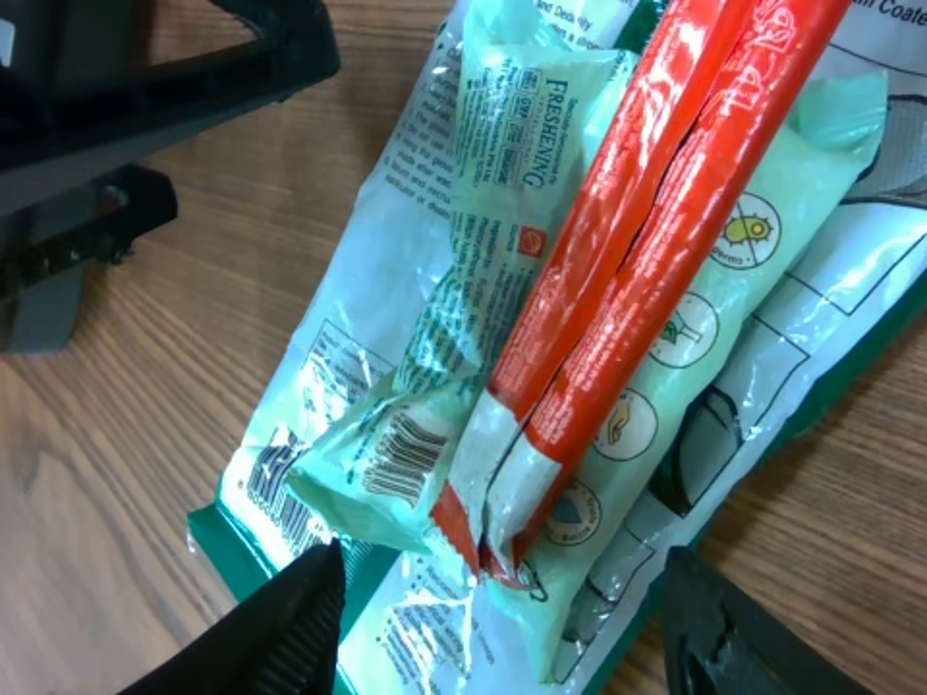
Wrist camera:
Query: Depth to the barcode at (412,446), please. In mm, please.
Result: 132 mm from the camera.
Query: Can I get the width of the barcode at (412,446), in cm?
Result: Around 1.2 cm, I'd say.
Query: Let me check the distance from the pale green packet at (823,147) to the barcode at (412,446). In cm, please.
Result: Roughly 9.5 cm.
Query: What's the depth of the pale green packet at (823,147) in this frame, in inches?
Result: The pale green packet at (823,147) sits about 4.1 in away.
